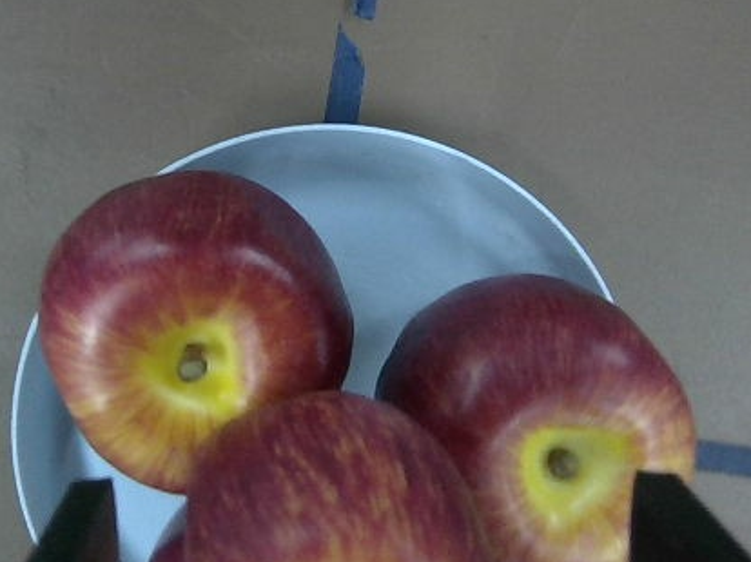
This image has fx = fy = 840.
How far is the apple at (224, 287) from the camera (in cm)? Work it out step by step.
True size ≈ 7.0 cm
Edges: (62, 397), (313, 228)
Size in the image = √((313 − 62)² + (397 − 228)²) = 303 px
Depth = focal length × true size / size in the image = 840 × 7.0 / 303 = 19.4 cm
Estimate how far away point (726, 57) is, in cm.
25.3
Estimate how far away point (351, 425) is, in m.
0.153
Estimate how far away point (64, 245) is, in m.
0.200
